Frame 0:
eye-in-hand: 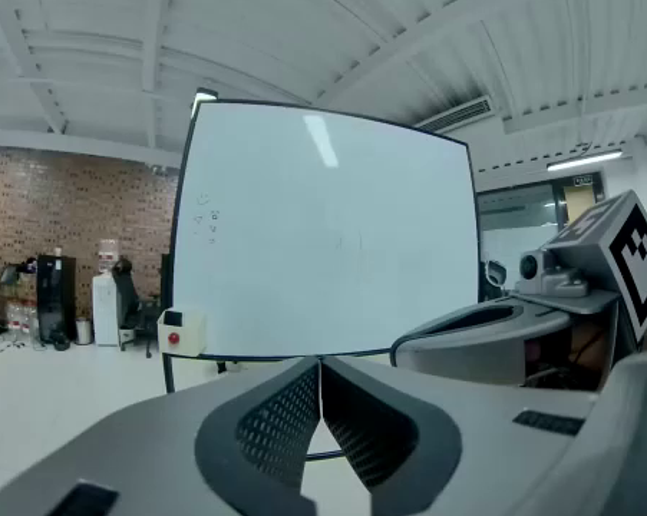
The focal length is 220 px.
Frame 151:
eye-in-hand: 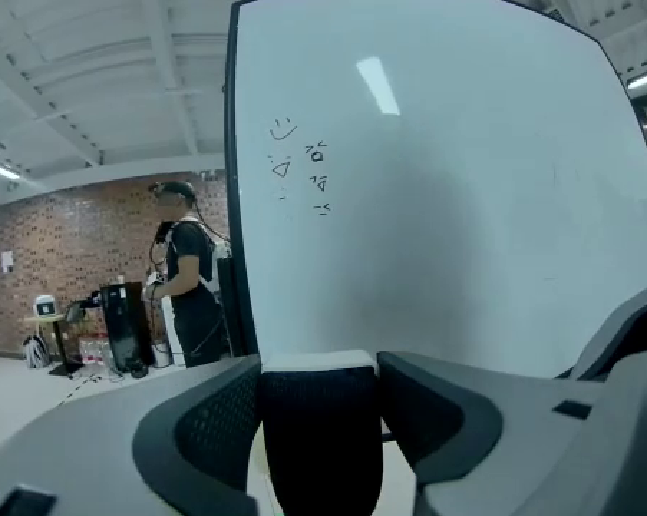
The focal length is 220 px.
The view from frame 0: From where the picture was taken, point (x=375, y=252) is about 75 cm away.
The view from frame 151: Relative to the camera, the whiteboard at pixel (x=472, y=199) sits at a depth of 27 cm.
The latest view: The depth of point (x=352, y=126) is 28 cm.
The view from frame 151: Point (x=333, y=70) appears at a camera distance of 27 cm.
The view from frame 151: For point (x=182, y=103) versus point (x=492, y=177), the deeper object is point (x=182, y=103).
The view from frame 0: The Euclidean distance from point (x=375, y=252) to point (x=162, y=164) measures 362 cm.
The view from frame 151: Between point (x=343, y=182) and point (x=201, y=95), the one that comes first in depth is point (x=343, y=182).
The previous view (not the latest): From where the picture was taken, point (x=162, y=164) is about 273 cm away.
